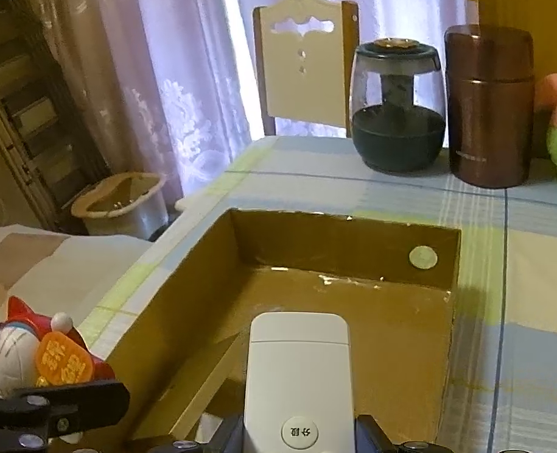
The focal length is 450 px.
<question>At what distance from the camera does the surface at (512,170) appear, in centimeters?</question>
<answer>The depth is 50.8 centimeters.</answer>
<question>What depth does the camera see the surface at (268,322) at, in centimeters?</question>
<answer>Depth: 15.8 centimeters.</answer>
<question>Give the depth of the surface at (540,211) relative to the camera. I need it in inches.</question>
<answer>The depth is 18.4 inches.</answer>
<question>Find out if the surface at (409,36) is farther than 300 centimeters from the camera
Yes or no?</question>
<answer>no</answer>
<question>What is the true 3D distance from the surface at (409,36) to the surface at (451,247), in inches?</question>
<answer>About 47.7 inches.</answer>
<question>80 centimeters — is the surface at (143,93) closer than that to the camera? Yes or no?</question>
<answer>no</answer>
